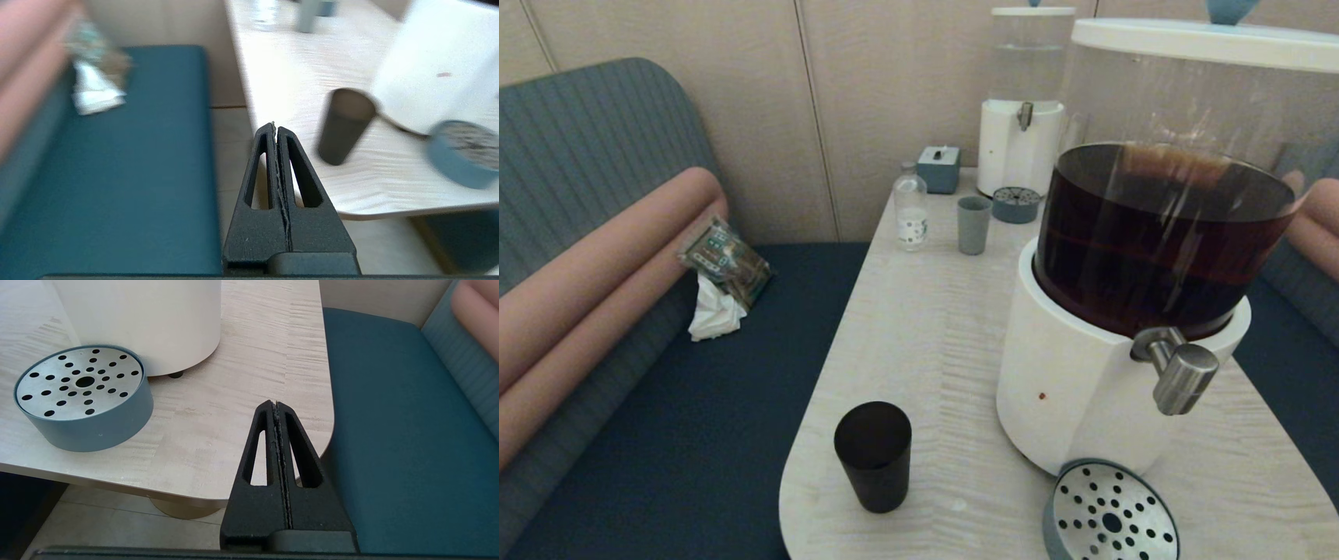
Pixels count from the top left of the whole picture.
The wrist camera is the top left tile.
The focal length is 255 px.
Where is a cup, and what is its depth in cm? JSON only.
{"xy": [342, 124], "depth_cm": 37.3}
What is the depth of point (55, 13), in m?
0.847
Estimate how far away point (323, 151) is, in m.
0.433
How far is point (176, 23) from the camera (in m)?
1.369
